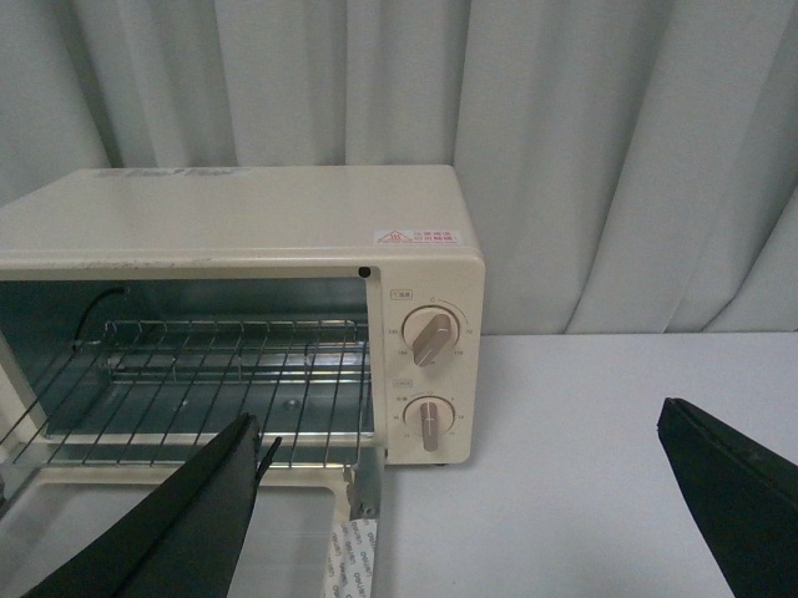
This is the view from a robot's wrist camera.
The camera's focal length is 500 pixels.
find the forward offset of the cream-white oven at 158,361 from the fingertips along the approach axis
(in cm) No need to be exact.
Estimated 30 cm.
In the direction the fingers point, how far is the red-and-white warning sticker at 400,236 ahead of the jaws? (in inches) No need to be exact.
9 in in the pointing direction.
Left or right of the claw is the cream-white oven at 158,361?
That's left.
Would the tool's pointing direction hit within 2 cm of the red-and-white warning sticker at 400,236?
no
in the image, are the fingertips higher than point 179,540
Yes.
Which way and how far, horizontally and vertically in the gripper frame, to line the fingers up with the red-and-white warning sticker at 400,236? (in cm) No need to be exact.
Move 1 cm left and 5 cm down.
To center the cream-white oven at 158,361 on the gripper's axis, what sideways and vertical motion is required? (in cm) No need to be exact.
The gripper should go 24 cm left and 21 cm down.
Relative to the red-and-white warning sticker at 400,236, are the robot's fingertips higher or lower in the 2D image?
The robot's fingertips are lower in the 2D image.
